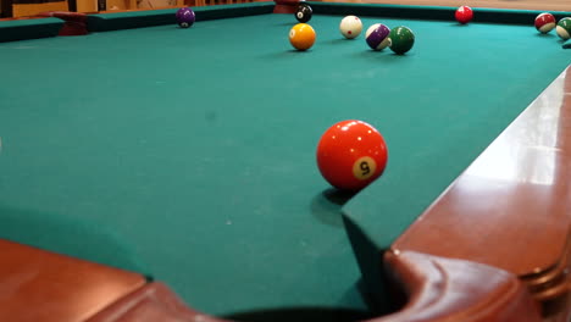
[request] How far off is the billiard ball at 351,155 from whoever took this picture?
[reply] 78 cm.
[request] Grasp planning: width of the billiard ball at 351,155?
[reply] 6 cm.
